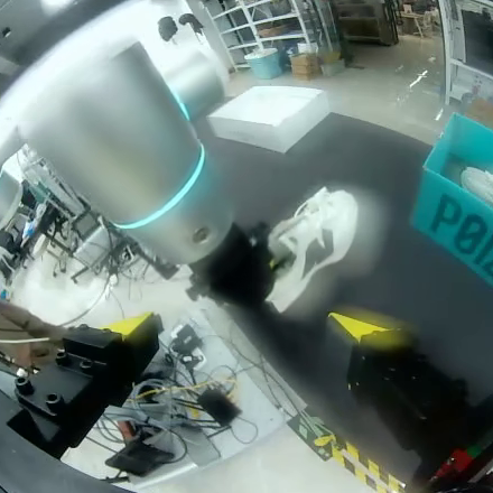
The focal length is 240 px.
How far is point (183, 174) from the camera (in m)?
0.146
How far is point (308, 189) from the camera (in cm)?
58.1
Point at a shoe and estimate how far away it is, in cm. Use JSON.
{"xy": [317, 234], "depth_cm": 40.9}
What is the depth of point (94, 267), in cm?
189.0
